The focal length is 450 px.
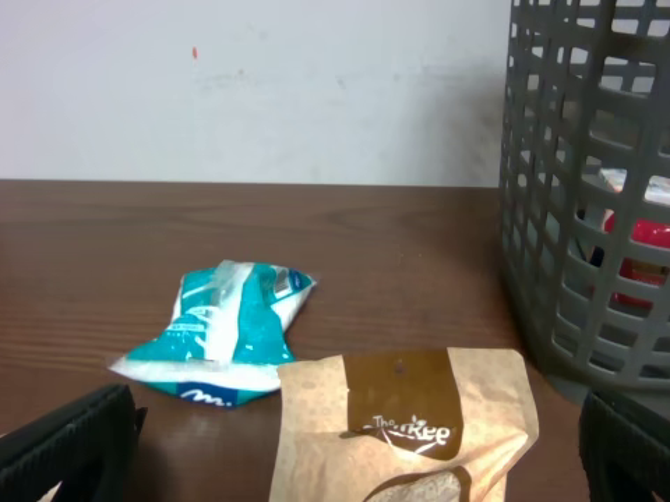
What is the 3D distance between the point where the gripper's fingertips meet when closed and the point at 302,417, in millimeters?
200

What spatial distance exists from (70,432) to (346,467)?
187mm

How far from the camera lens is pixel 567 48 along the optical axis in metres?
0.228

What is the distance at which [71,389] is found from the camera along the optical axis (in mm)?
319

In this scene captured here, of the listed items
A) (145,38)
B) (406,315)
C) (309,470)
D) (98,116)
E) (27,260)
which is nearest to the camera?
(309,470)

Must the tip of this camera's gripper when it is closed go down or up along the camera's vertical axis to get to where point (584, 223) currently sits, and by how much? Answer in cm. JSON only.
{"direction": "up", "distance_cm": 4.8}

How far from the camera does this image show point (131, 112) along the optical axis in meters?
0.599

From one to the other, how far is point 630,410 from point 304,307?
0.330 meters

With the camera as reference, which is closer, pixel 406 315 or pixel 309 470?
pixel 309 470

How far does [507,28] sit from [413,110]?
0.138 m

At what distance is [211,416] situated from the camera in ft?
0.978

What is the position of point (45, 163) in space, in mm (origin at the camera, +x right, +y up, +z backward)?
(-408, 123, -647)

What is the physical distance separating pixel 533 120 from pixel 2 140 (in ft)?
2.246

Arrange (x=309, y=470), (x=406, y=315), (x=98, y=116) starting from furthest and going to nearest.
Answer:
(x=98, y=116) → (x=406, y=315) → (x=309, y=470)

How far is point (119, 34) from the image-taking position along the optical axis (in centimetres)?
55.2

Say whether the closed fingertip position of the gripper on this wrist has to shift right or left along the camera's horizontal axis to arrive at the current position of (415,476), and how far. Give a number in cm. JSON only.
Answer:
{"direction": "right", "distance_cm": 4.1}

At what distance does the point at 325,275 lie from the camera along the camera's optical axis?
0.440 metres

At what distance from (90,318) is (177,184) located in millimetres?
287

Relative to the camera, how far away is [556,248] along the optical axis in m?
0.267

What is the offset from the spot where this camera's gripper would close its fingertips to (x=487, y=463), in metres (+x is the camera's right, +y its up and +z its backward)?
(0.074, -0.072, -0.126)

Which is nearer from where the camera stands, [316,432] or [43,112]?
[316,432]

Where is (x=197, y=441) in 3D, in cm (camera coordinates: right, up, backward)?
(-8.5, -11.8, -28.3)

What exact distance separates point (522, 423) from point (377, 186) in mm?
435

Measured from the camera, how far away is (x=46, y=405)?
0.308 m

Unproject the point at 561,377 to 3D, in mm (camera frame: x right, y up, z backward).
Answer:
(154, -86, -302)

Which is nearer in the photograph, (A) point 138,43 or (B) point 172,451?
(B) point 172,451

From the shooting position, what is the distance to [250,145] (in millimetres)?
609
